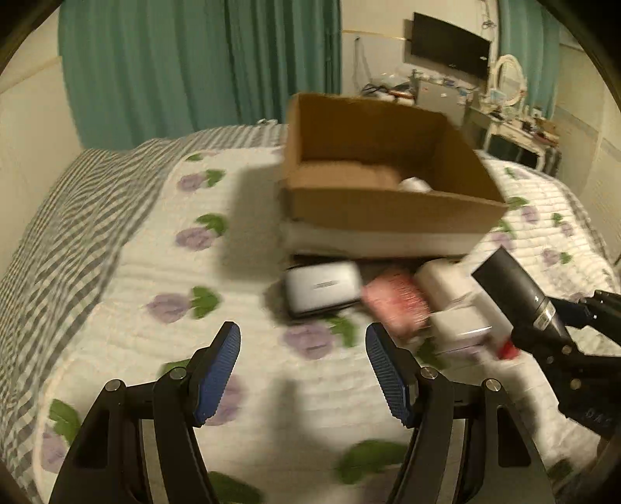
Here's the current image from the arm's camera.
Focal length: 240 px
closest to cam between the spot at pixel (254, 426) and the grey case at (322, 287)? spot at pixel (254, 426)
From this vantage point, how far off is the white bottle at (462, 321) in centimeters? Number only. 18.2
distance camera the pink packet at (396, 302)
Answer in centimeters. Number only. 21.7
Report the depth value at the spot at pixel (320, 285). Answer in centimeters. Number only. 20.1
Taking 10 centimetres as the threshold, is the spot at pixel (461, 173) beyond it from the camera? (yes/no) Yes
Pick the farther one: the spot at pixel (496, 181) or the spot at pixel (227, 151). spot at pixel (227, 151)
